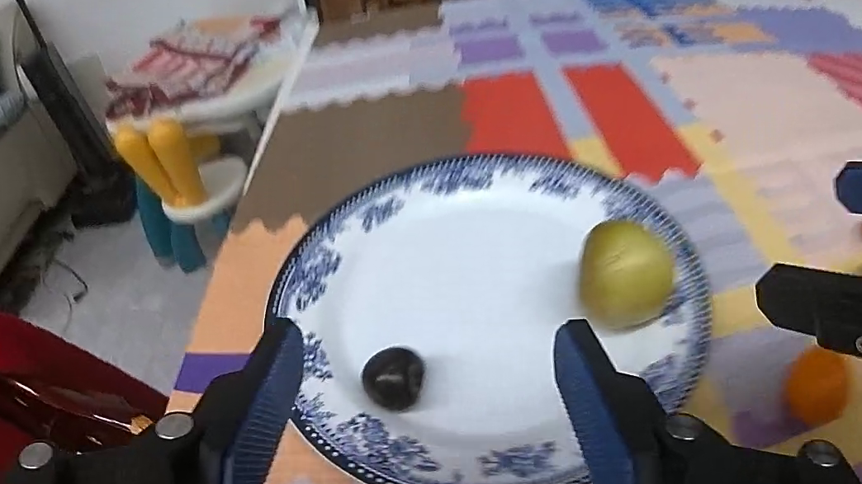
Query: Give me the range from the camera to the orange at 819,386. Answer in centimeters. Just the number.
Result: 15.2
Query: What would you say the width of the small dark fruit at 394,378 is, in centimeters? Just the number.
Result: 2.6
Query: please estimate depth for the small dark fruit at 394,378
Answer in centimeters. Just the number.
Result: 19.7
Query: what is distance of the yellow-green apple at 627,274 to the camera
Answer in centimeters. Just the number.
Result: 19.5
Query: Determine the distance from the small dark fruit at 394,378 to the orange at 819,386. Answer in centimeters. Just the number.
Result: 18.0
